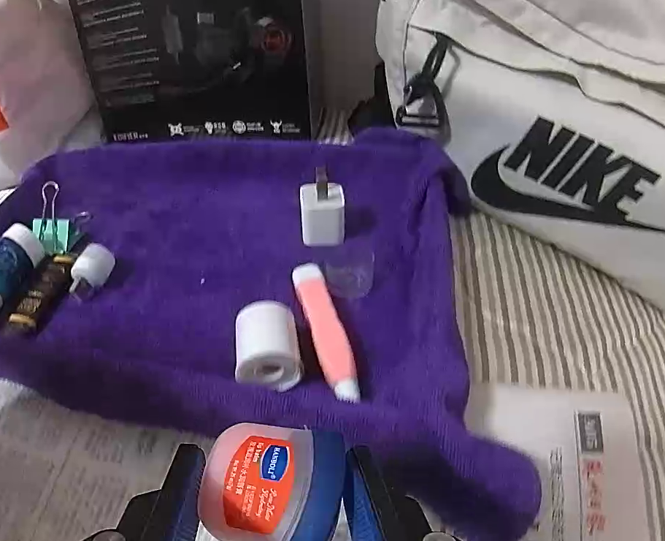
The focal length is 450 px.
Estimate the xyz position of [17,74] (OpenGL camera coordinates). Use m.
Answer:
(-0.267, 0.189, -0.301)

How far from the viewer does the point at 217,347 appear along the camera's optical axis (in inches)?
8.67

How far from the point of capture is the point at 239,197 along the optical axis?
32.2 centimetres

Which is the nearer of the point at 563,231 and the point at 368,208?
the point at 563,231

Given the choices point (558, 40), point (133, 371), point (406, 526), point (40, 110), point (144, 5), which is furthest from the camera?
point (40, 110)

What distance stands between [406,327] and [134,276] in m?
0.17

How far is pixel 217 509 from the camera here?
94 millimetres

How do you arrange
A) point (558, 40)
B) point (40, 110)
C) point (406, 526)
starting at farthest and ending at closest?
point (40, 110) > point (558, 40) > point (406, 526)

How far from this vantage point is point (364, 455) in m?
0.10

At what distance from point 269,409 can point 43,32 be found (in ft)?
1.30

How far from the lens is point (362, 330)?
0.23 meters

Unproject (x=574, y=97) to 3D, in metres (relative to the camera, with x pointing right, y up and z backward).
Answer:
(0.145, 0.107, -0.227)

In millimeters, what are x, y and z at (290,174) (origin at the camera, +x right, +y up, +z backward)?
(-29, 70, -320)

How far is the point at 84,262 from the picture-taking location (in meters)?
0.24

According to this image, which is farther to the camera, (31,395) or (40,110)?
(40,110)

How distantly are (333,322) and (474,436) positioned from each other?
0.09m

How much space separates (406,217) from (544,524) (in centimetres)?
19.4

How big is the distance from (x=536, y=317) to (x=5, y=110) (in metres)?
0.45

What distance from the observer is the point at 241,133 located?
397 mm

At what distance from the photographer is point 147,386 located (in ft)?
0.56

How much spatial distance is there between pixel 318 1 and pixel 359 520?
0.43 m

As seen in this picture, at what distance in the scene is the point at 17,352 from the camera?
0.18m

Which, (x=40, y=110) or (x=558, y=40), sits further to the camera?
(x=40, y=110)
